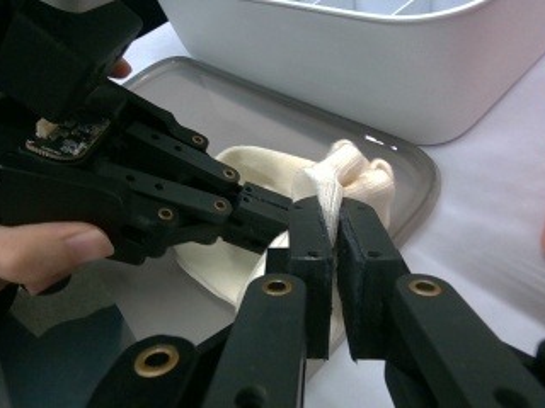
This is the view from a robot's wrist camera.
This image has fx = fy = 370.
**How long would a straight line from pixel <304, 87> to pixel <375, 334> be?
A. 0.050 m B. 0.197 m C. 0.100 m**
B

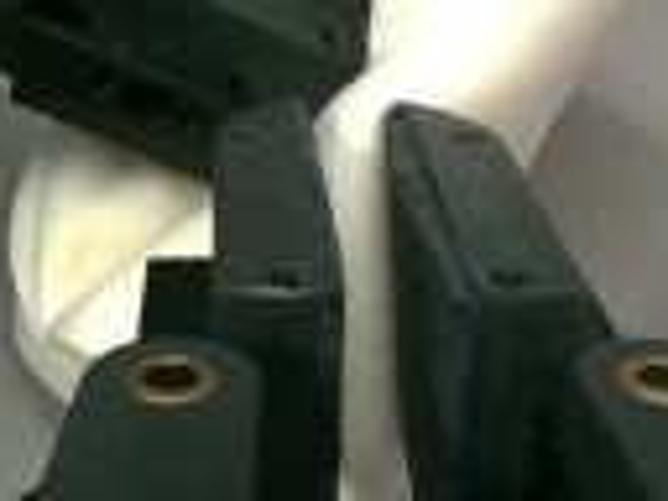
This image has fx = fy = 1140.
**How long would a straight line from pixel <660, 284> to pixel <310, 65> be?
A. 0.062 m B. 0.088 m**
A

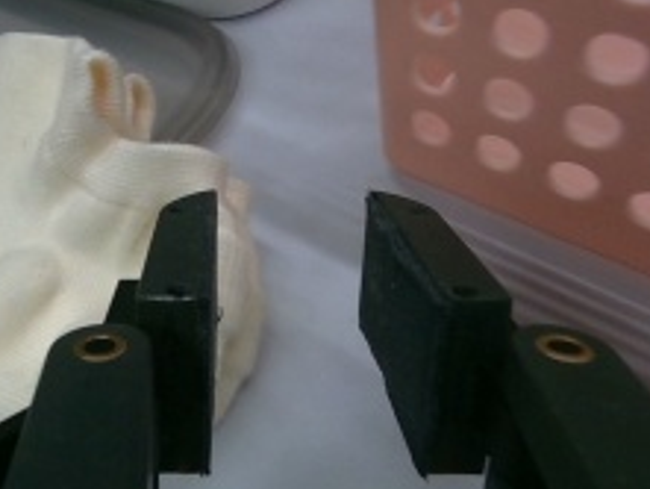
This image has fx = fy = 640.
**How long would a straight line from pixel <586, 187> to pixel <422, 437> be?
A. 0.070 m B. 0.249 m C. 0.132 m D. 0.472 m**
A

